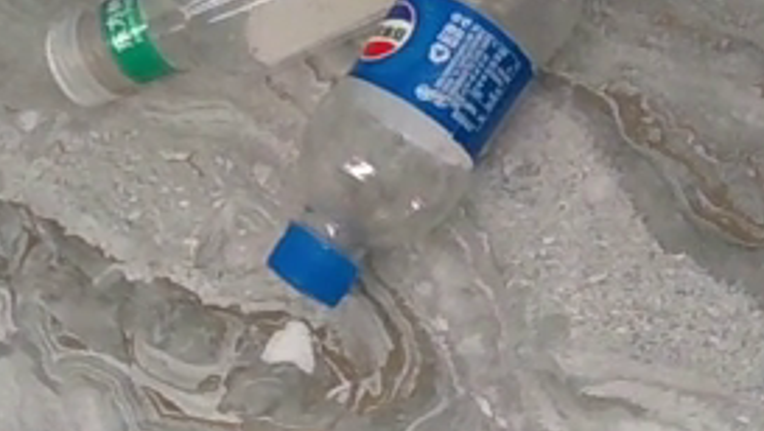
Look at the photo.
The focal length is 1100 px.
- Before I pick it up, is the blue label at (x=435, y=54) wider than 0.035 meters?
- Yes
- What's the distance between the blue label at (x=435, y=54) and the small white scrap at (x=292, y=348)?
- 0.122 meters
- From the camera, how far is the white cap at (x=74, y=76)?
- 0.461 meters
